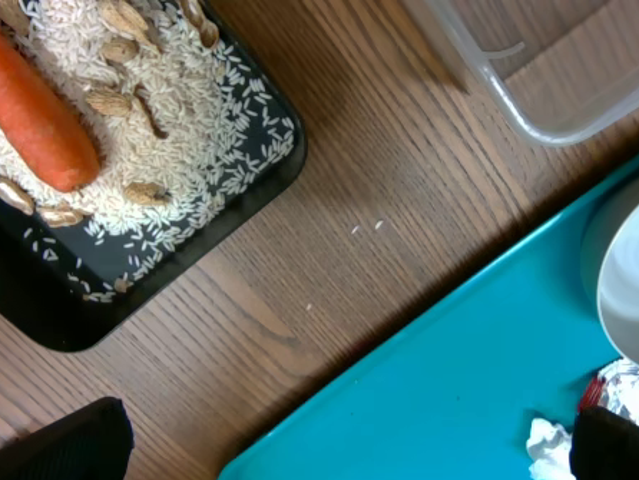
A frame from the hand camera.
[request] If the end effector travels 40 cm straight along where it's pointed, does it stop short of the teal tray seen at (403, 443)? (Y/N)
[reply] N
[request] In order to align with the teal tray seen at (403, 443), should the arm translate left or right?
[reply] right
[request] How far do I need to slide sideways to line up with the carrot seen at (40, 123)? (in centimeters)
[reply] left 14.5
[request] Looking through the wrist camera, do I go up or down to face the teal tray seen at (403, 443) head-on?
[reply] down
[request] Vertically, in the gripper's view, how far is the carrot seen at (40, 123) from the jaws' center line? (in centimeters)
[reply] up 3.4
[request] Distance the end effector must still advance to draw level with the carrot seen at (40, 123)? (in centimeters)
[reply] 14.9
